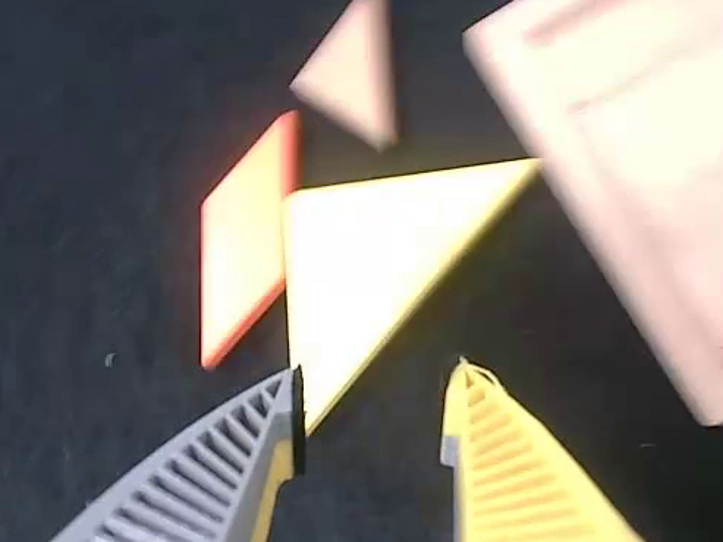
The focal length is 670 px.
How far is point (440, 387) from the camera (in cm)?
17.8
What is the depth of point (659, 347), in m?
0.17
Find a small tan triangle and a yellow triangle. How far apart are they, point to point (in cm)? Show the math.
Small tan triangle: pixel (346, 79), depth ≈ 19.9 cm
Yellow triangle: pixel (371, 245), depth ≈ 18.3 cm
Offset across the image ≈ 5.1 cm
Depth offset = 19.9 - 18.3 = 1.6 cm
Straight-line distance = √(offset across the image² + depth offset²) = √(5.1² + 1.6²) = 5.3 cm
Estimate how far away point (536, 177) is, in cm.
18.1
